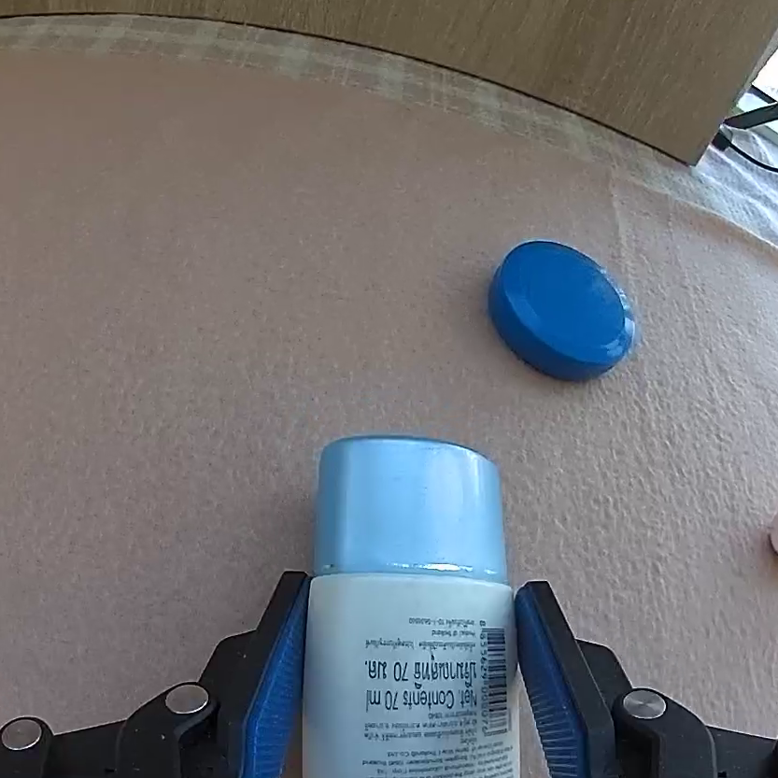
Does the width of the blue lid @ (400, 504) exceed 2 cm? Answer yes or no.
Yes.

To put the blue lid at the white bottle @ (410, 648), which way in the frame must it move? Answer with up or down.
Down.

